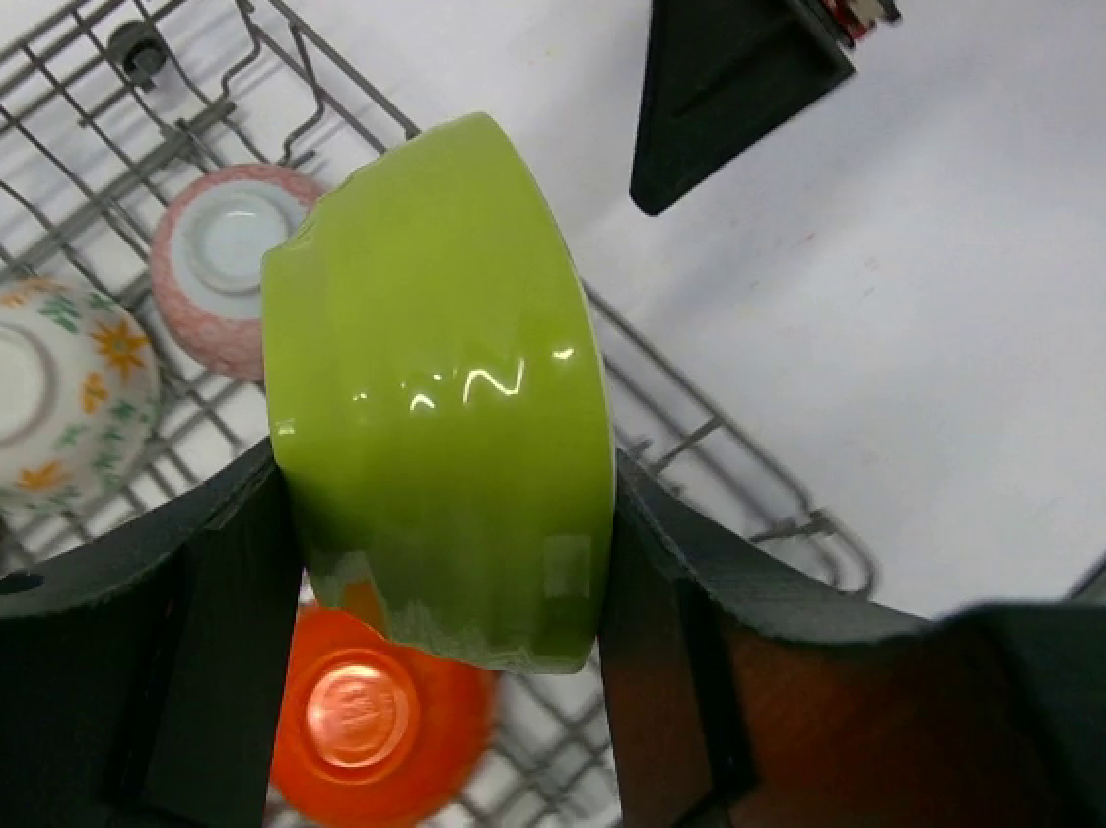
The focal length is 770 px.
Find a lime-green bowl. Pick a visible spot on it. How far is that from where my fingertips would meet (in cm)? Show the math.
Where the fingertips would meet: at (453, 452), depth ≈ 14.9 cm
Lime-green bowl: at (440, 414), depth ≈ 10.9 cm
Ahead = object depth - fingertip depth = 10.9 - 14.9 = -4.0 cm
Right of the fingertips ≈ 0.0 cm
Down from the fingertips ≈ -1.0 cm
Straight-line distance = √(ahead² + right² + down²) = √((-4.0)² + 0.0² + (-1.0)²) = 4.1 cm
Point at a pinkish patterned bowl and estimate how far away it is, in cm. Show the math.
Location: (239, 211)
Edge pixels: (192, 356), (254, 165)
Size in the image = √((254 - 192)² + (356 - 165)²) = 201 px
Real size ≈ 10.0 cm
Depth = focal length × real size / size in the image = 770 × 10.0 / 201 = 38.3 cm
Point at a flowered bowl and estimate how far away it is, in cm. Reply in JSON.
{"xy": [34, 389], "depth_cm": 34.2}
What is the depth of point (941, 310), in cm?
41.5
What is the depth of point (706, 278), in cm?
42.2
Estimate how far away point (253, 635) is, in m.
0.108
